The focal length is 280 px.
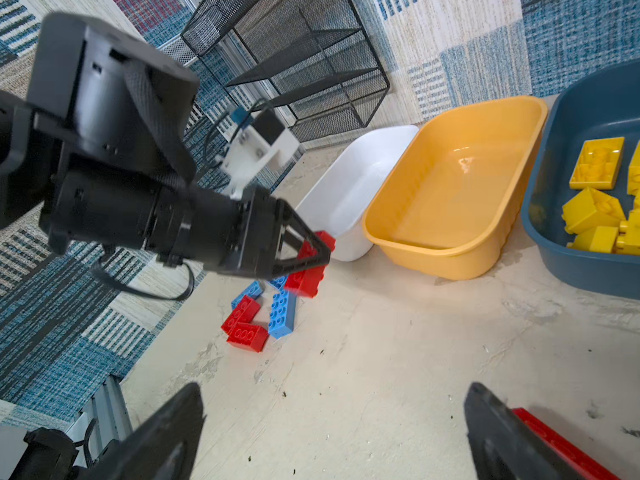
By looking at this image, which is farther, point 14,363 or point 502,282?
point 14,363

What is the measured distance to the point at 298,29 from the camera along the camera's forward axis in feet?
2.008

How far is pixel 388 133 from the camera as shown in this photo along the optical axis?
1.658ft

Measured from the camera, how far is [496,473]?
7.8 centimetres

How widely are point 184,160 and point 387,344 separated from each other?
10.29 inches

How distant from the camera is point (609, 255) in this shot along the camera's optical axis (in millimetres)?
184

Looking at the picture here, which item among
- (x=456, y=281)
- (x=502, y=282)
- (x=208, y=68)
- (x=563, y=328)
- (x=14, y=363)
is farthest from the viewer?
(x=208, y=68)

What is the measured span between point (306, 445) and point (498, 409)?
0.280 m

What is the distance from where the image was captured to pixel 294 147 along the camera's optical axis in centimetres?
26.9

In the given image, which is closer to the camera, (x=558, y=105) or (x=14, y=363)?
(x=558, y=105)

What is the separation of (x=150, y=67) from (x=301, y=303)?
0.349 meters

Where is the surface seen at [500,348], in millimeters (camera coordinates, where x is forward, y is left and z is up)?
(249, -162, -91)

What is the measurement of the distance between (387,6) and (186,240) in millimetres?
522

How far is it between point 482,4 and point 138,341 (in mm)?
921

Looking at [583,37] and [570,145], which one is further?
[583,37]

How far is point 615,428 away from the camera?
0.181 m

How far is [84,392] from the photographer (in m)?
0.650

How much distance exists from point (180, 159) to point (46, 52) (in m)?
0.072

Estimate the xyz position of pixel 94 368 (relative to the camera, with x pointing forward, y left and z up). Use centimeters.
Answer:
(65.5, 49.2, -26.4)

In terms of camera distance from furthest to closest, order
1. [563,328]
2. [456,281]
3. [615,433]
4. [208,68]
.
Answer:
[208,68], [456,281], [563,328], [615,433]

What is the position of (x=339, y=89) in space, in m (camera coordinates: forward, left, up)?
(0.666, -0.047, 0.331)

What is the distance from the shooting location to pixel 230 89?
79.0 centimetres

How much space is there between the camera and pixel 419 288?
336mm
